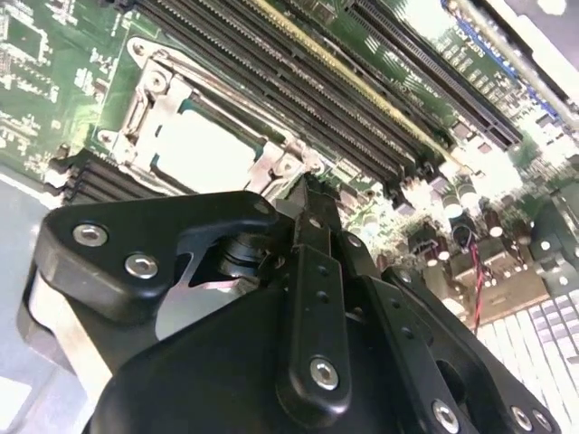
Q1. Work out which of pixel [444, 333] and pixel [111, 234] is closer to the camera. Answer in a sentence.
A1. Pixel [111, 234] is nearer.

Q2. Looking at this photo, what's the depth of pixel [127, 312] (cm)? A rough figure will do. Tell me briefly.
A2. Maybe 7 cm.

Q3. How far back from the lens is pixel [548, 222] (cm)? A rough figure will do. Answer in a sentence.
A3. That's 17 cm.

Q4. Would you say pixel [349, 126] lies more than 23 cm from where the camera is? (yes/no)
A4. no

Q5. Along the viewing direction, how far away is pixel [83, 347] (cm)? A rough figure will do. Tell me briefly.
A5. Maybe 7 cm.

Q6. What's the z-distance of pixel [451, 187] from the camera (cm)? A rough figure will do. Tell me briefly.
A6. 18 cm.

